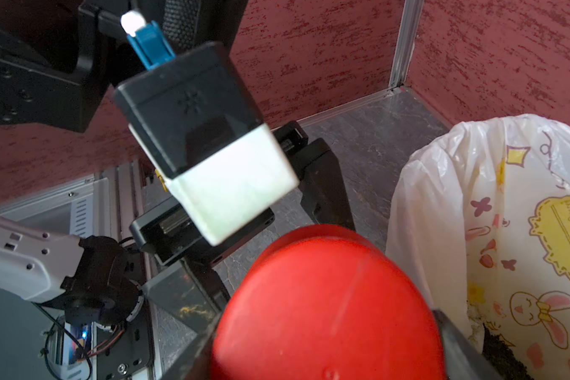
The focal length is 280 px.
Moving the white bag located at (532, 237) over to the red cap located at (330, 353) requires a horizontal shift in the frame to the left.
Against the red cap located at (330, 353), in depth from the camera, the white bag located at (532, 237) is farther.
